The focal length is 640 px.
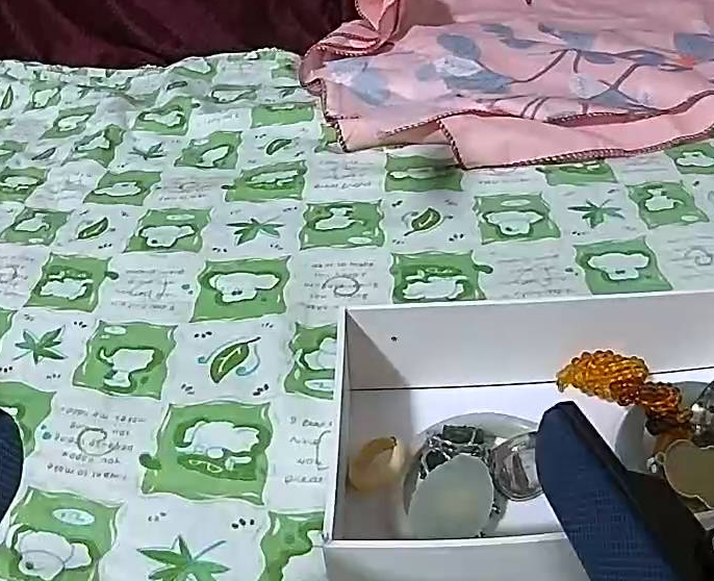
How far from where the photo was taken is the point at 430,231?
335 millimetres

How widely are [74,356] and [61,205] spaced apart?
148 millimetres

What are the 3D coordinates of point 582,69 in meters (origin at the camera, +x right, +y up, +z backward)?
(0.176, 0.164, -0.449)

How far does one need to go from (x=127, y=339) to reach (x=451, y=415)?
0.148 m

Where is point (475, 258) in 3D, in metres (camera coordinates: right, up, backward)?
(0.059, 0.015, -0.318)

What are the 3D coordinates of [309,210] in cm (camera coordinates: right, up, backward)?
(-2.6, 4.4, -35.5)

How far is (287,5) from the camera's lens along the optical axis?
1.699 feet

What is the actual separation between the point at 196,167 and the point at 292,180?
7.5 cm

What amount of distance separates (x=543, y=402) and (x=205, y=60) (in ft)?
1.386

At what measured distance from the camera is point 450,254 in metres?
0.322

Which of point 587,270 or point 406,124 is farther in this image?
point 406,124

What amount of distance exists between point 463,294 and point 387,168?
0.385ft

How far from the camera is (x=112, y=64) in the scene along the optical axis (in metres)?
0.548

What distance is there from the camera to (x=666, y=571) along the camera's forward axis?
0.229ft

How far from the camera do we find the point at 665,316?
22.9 centimetres

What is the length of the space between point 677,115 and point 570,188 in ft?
0.424

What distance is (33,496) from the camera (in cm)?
21.3

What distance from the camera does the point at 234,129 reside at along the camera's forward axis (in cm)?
43.3

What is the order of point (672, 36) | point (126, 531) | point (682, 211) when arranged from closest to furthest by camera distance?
point (126, 531)
point (682, 211)
point (672, 36)

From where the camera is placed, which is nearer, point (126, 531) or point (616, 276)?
point (126, 531)

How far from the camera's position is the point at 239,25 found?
535mm

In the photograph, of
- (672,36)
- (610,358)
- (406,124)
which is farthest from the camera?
(672,36)

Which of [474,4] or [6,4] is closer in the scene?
[6,4]
